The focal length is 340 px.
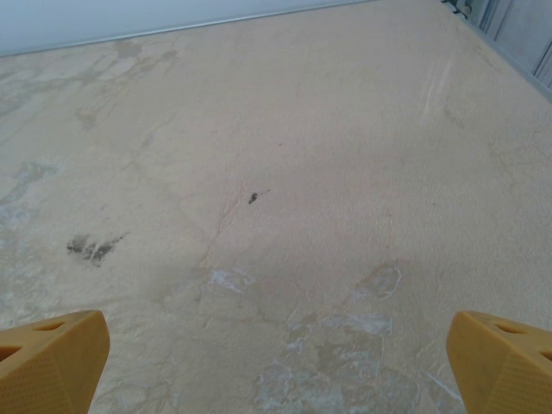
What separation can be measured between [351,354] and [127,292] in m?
0.117

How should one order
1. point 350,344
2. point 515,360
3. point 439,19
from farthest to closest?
point 439,19 → point 350,344 → point 515,360

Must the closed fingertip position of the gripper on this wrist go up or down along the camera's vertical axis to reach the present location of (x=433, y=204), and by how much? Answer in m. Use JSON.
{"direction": "up", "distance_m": 0.034}

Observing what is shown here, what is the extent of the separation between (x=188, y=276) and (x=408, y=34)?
297mm

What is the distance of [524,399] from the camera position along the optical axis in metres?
0.067

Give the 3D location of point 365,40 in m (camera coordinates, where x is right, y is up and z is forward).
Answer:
(0.086, 0.154, 0.318)

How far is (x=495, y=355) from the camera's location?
0.075 meters

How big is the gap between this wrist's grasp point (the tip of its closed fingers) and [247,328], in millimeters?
73

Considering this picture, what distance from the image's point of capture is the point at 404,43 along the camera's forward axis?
1.015ft

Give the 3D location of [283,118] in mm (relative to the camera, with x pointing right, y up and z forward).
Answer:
(7, 65, 256)

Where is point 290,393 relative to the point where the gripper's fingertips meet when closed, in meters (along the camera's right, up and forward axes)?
(0.006, -0.046, 0.049)

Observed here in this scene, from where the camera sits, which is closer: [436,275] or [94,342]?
[94,342]

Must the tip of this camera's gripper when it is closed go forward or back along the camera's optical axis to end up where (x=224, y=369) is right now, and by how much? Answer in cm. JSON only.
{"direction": "forward", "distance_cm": 5.7}

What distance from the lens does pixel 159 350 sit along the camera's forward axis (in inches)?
6.21

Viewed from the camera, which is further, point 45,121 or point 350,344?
point 45,121

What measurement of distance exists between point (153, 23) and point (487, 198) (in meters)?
0.440

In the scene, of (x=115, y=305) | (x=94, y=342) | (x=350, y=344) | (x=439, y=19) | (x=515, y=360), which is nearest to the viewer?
(x=515, y=360)

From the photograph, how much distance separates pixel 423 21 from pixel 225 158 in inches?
10.04

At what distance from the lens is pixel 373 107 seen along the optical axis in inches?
10.05

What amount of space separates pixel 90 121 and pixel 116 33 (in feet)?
0.779

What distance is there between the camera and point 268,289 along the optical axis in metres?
0.172

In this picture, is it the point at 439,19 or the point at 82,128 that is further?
the point at 439,19

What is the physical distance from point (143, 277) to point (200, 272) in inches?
1.23

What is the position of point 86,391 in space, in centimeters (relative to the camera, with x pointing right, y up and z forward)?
(-4.8, -4.8, 8.7)

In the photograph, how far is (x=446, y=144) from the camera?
8.85 inches

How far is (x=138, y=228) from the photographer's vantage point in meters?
0.203

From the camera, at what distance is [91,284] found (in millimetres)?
183
